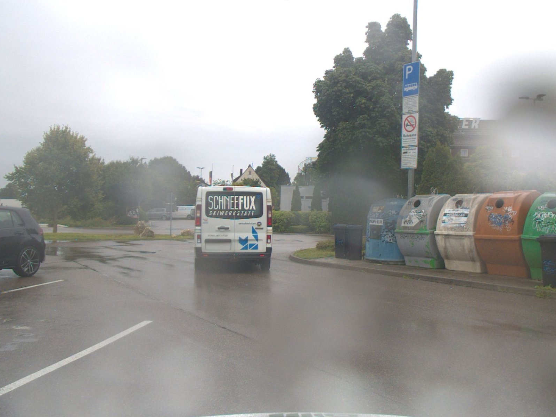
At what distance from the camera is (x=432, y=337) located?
1265 cm

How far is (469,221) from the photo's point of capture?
12.1 m

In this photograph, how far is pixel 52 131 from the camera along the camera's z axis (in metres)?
30.0

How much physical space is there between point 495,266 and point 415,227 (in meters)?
2.03

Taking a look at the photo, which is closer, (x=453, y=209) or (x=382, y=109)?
(x=453, y=209)

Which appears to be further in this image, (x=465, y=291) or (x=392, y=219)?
(x=392, y=219)

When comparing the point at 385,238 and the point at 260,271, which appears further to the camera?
the point at 385,238

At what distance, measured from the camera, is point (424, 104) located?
18442 millimetres

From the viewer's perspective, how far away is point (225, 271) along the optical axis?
1282 cm

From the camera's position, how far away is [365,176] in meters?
17.8

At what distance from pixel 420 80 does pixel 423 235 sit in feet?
23.6

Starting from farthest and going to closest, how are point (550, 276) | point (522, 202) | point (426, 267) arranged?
point (426, 267)
point (522, 202)
point (550, 276)

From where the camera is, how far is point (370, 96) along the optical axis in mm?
17730

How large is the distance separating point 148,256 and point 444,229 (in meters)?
9.17

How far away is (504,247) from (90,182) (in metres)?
23.8

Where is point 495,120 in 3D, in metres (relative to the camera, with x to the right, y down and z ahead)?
(26.06, -10.09, 67.05)

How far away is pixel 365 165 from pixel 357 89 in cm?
238

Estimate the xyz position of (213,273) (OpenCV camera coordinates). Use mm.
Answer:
(-1453, 1397, 12735)

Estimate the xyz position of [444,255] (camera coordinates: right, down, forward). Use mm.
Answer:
(3892, 1059, 13081)

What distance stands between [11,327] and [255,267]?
6.48m

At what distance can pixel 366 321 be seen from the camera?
7.50m

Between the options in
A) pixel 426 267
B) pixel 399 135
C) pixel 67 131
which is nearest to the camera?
pixel 426 267

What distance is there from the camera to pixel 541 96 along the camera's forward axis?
4141 centimetres
